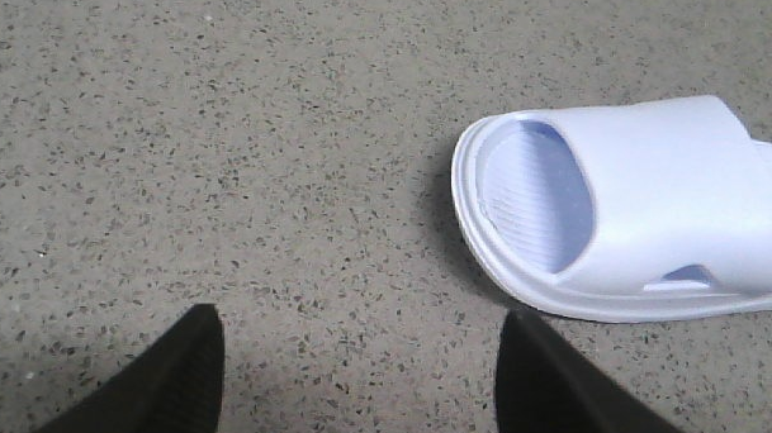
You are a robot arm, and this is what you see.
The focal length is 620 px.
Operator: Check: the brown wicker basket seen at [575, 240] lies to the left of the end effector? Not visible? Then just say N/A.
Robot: N/A
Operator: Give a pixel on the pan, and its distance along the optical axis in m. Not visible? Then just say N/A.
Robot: N/A
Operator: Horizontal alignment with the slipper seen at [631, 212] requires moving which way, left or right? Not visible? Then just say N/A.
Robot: Right for the slipper seen at [631, 212].
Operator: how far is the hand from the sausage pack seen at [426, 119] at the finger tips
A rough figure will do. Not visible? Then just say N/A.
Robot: N/A
